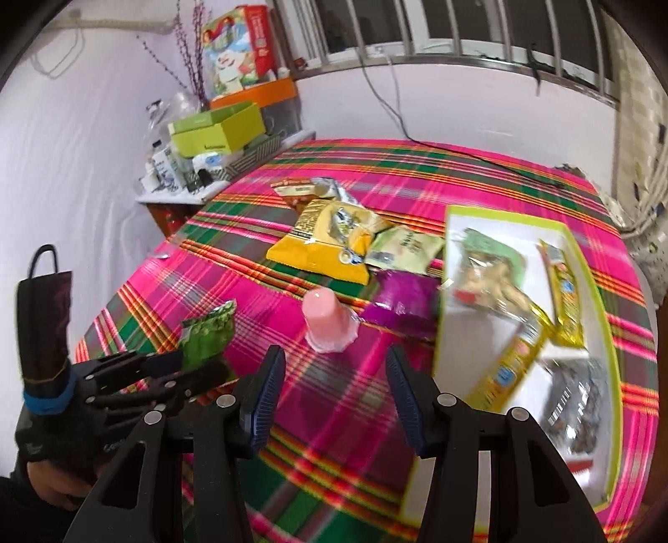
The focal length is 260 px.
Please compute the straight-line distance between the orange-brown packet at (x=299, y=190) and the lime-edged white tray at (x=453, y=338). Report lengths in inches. 8.5 in
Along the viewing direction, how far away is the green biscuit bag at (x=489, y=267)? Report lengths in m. 0.170 m
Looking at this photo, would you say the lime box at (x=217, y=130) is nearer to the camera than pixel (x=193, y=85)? yep
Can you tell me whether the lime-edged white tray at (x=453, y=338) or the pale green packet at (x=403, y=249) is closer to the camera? the lime-edged white tray
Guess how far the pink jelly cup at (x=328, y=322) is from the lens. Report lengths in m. 0.180 m
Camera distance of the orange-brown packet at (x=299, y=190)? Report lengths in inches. 10.7 in
